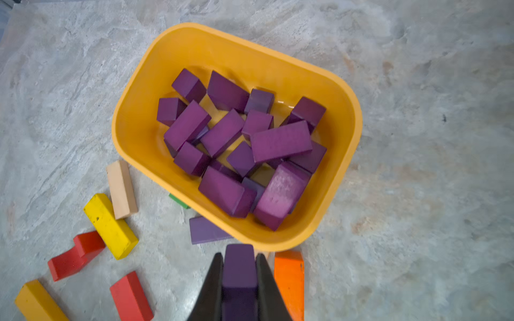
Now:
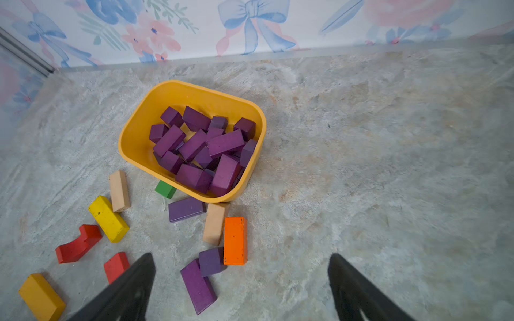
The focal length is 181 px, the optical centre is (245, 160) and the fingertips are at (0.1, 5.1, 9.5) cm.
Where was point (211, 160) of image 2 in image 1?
[253, 165]
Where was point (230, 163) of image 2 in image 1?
[288, 179]
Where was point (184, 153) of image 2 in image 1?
[210, 146]
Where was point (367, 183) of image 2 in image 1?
[504, 223]
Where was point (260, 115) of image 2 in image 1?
[350, 100]
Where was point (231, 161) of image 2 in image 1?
[290, 177]
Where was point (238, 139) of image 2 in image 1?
[302, 138]
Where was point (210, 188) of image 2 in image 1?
[252, 211]
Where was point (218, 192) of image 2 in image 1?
[265, 219]
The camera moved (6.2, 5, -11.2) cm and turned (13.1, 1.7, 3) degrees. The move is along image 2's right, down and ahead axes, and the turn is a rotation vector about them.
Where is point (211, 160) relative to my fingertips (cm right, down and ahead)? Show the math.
Match in image 1: (253, 165)
Lens distortion: small
Without the rotation = (253, 165) rotated by (-13.1, -1.7, -3) degrees = (249, 207)
Parallax in y = 207 − 160 = 47 px
Pixels from centre = 207 − 160 = 47 px
Depth = (focal length × move down − pixels from centre × move ahead) / parallax = (181 × 5 − 47 × (-11.2)) / 47 = (905 − (-526.4)) / 47 = 1431.4 / 47 = 30.5 cm
Right of the camera = (x − centre x) × depth / focal length = (211 − 245) × 30.5 / 181 = -5.7 cm
Down from the camera = (y − centre y) × depth / focal length = (160 − 160) × 30.5 / 181 = 0.0 cm
From the fingertips = (right, down, depth) − fingertips = (-5.7, 0.0, 30.5) − (0.1, 5.1, 9.5) = (-5.8, -5.1, 21.0) cm
Would closing now pinch that exact spot? no
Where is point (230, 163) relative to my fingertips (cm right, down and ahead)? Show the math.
Match in image 1: (288, 179)
Lens distortion: small
Without the rotation = (288, 179) rotated by (-13.1, -1.7, -3) degrees = (286, 220)
Parallax in y = 220 − 163 = 57 px
Pixels from centre = 220 − 160 = 60 px
Depth = (focal length × move down − pixels from centre × move ahead) / parallax = (181 × 5 − 60 × (-11.2)) / 57 = (905 − (-672)) / 57 = 1577 / 57 = 27.7 cm
Right of the camera = (x − centre x) × depth / focal length = (230 − 245) × 27.7 / 181 = -2.3 cm
Down from the camera = (y − centre y) × depth / focal length = (163 − 160) × 27.7 / 181 = 0.5 cm
From the fingertips = (right, down, depth) − fingertips = (-2.3, 0.5, 27.7) − (0.1, 5.1, 9.5) = (-2.4, -4.6, 18.2) cm
Would closing now pinch that exact spot? no
